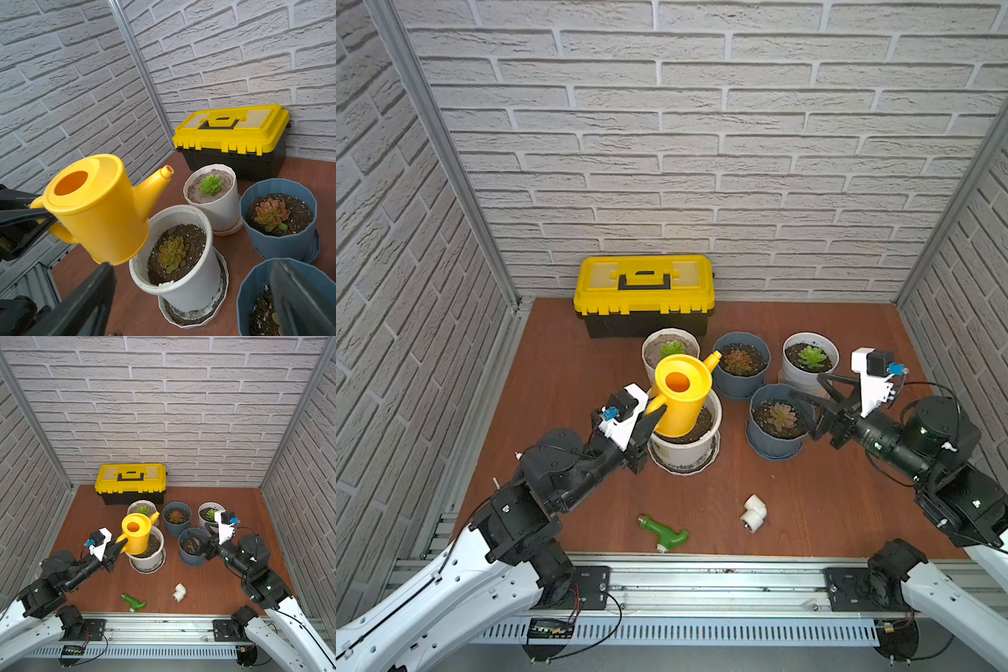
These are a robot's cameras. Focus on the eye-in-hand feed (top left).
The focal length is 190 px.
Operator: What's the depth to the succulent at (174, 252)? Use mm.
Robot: 379
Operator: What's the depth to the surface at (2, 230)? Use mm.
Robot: 280
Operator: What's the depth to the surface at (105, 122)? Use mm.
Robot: 834
